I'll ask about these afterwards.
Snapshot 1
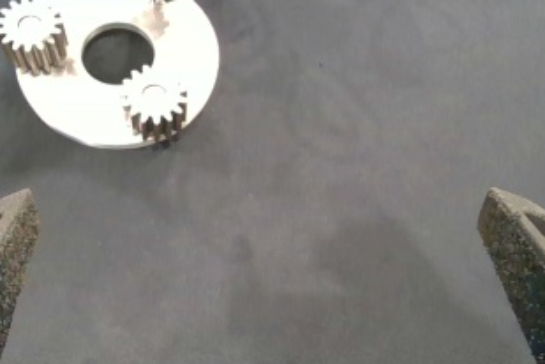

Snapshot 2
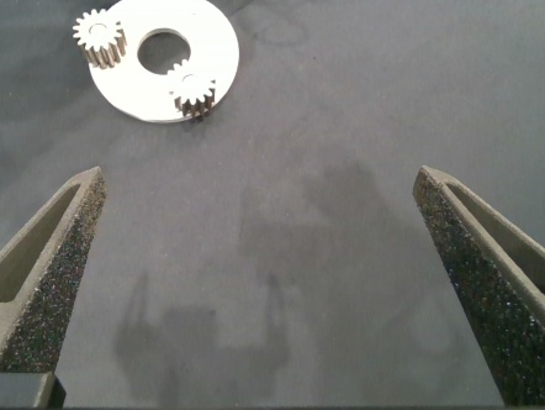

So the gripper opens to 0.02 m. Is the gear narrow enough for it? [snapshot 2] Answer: No
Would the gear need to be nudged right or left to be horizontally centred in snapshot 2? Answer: Right
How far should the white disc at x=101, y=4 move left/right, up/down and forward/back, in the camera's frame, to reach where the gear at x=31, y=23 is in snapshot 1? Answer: 0.039 m left, 0.025 m down, 0.032 m back
